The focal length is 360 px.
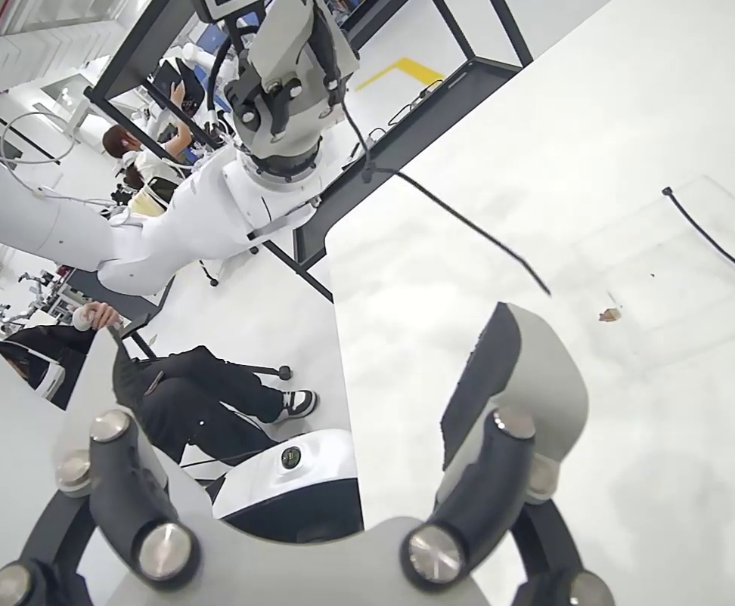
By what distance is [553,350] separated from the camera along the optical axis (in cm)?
9.0

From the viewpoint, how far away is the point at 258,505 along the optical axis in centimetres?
71.3

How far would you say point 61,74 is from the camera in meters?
3.788

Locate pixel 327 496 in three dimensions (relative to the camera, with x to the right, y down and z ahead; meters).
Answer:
(-0.077, 0.367, 0.690)

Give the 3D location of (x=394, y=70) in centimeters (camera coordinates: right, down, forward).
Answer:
(20.3, -169.9, 264.7)

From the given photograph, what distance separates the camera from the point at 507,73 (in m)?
0.921

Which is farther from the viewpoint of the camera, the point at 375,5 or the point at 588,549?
the point at 375,5

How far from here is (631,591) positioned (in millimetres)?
201

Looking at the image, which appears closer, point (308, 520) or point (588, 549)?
point (588, 549)

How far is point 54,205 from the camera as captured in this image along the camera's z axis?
42.2cm

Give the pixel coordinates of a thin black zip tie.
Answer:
(467, 222)

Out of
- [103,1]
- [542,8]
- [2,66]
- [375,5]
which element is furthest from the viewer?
[103,1]

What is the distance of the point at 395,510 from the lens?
30.2cm

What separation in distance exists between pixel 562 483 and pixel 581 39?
0.543 metres

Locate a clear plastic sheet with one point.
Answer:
(686, 314)

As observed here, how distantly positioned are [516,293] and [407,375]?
0.417ft

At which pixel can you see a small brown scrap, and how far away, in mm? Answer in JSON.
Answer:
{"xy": [606, 318], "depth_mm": 289}

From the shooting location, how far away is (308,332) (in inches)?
64.46

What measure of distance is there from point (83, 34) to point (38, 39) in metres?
0.684

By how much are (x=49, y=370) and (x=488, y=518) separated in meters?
1.242
